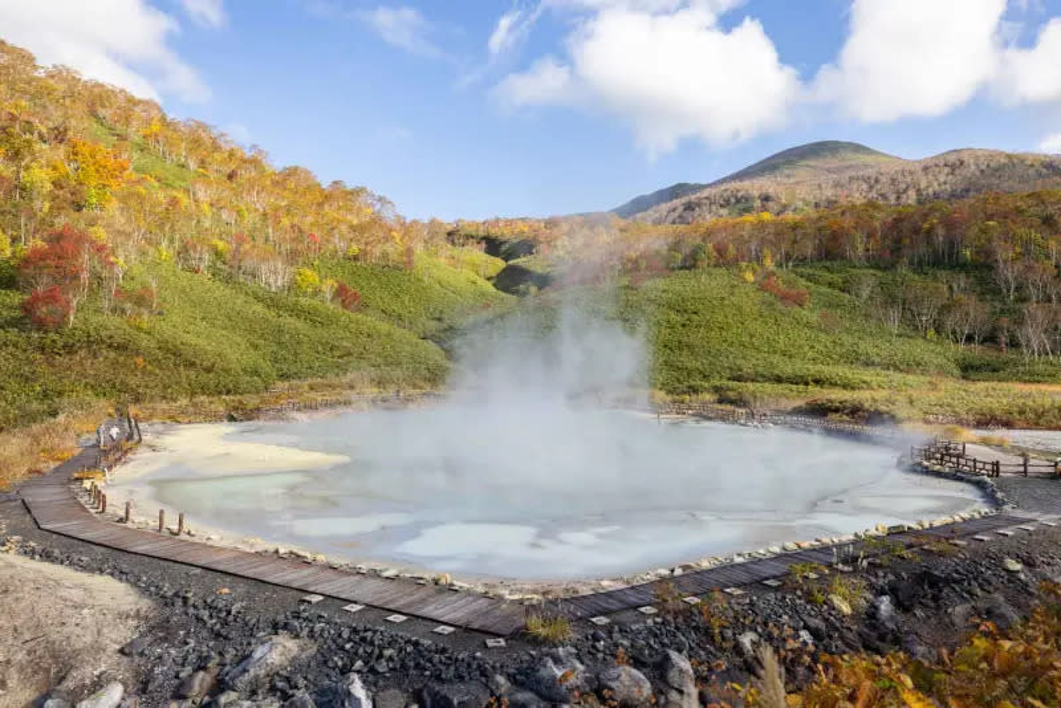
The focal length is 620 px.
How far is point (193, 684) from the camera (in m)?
5.22
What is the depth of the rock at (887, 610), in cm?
654.1
